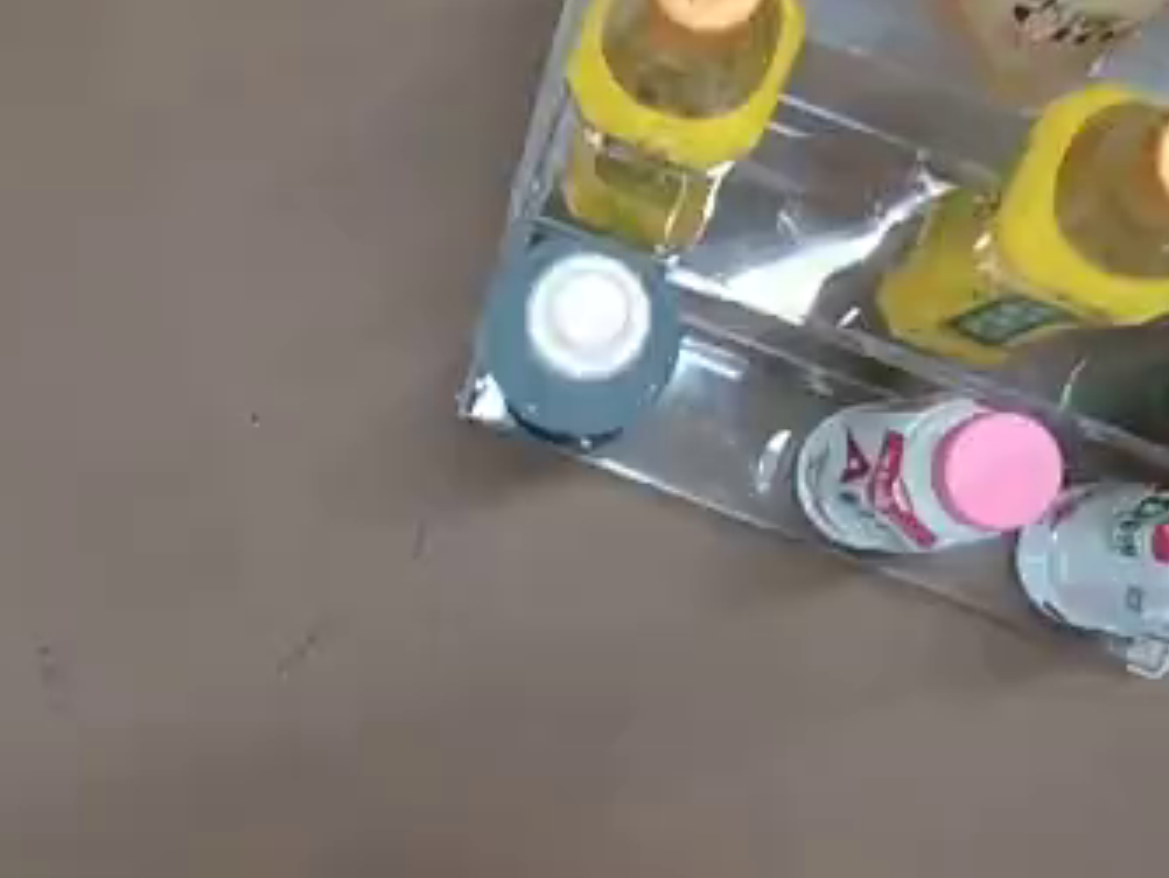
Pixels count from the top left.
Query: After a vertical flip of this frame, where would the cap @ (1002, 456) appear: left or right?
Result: Right
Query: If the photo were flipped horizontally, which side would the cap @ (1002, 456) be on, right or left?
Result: Left
